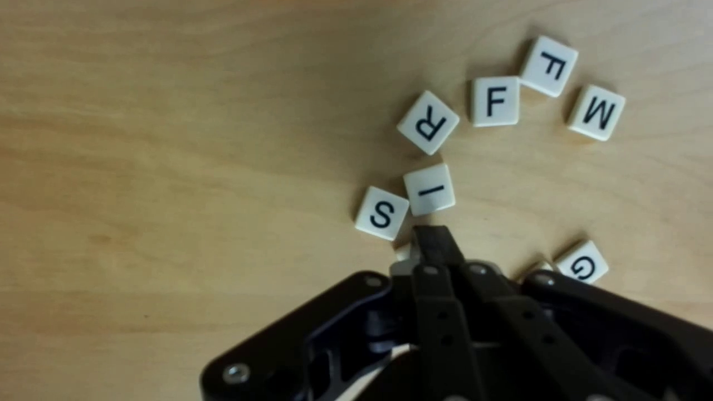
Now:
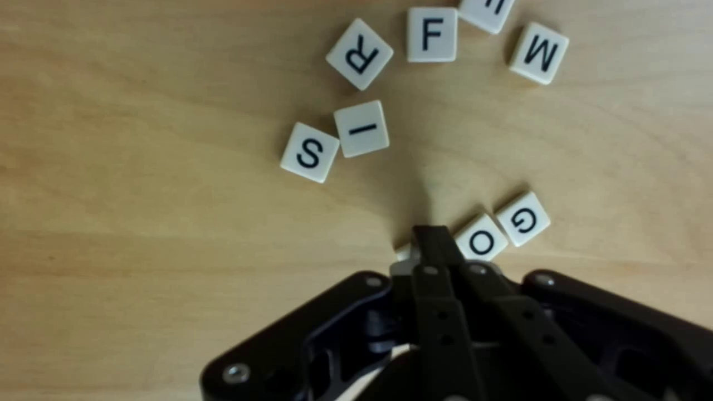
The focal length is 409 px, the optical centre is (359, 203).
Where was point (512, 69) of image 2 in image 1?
[571, 128]
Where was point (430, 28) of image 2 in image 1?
[494, 96]
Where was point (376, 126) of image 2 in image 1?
[444, 186]
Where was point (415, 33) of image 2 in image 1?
[480, 101]
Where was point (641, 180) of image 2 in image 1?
[696, 225]
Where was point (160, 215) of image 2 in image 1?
[244, 274]
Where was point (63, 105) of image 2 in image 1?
[160, 180]
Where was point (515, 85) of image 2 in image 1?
[573, 142]
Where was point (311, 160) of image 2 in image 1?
[383, 221]
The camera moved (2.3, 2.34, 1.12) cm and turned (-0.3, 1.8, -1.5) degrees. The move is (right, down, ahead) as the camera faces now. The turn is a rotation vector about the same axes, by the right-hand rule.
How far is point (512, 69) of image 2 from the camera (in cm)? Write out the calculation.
Same point in image 1: (571, 128)
Lens distortion: small
With the camera's turn undone = (571, 128) rotated by (0.3, -1.8, 1.5) degrees = (557, 132)
Disparity in y = 132 - 69 = 63 px
Pixels from centre = 132 - 203 = -71 px
Depth = (focal length × move down - pixels from centre × move ahead) / disparity = (409 × 2.34 - (-71) × 1.12) / 63 = (957.06 - (-79.52)) / 63 = 1036.58 / 63 = 16.5 cm
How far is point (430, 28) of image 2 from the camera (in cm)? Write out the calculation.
Same point in image 1: (494, 96)
Lens distortion: small
With the camera's turn undone = (494, 96) rotated by (0.3, -1.8, 1.5) degrees = (483, 98)
Disparity in y = 98 - 28 = 70 px
Pixels from centre = 98 - 203 = -105 px
Depth = (focal length × move down - pixels from centre × move ahead) / disparity = (409 × 2.34 - (-105) × 1.12) / 70 = (957.06 - (-117.6)) / 70 = 1074.66 / 70 = 15.4 cm
